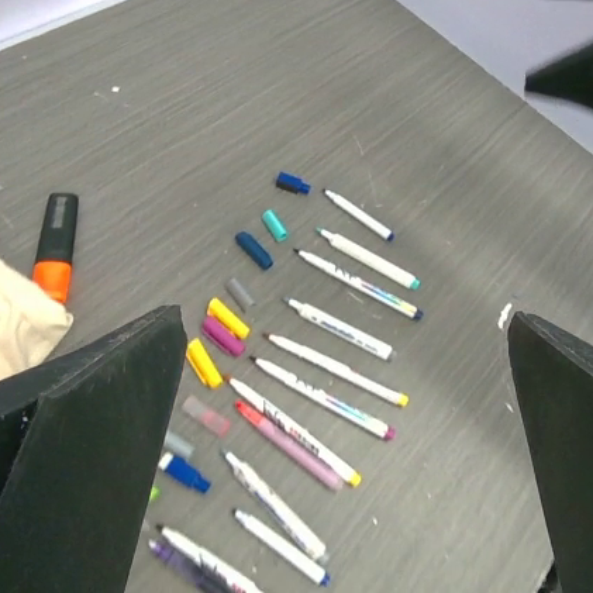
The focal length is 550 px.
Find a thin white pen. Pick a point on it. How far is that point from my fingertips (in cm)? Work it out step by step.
Where the fingertips would meet: at (345, 319), depth ≈ 14.9 cm
Thin white pen: at (368, 423), depth ≈ 45.2 cm
Forward = object depth - fingertip depth = 45.2 - 14.9 = 30.3 cm
Right of the fingertips ≈ 1.4 cm
Down from the fingertips ≈ 11.9 cm
Total distance = √(forward² + right² + down²) = √(30.3² + 1.4² + 11.9²) = 32.6 cm
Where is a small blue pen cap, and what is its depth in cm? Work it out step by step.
Position in the image: (245, 240)
Edge pixels: (239, 232), (270, 267)
Apparent size = √((270 - 239)² + (267 - 232)²) = 47 px
Real size ≈ 4.4 cm
Depth = focal length × real size / apparent size = 550 × 4.4 / 47 = 51.5 cm
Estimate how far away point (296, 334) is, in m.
0.483
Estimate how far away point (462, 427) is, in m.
0.478
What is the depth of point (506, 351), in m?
0.526
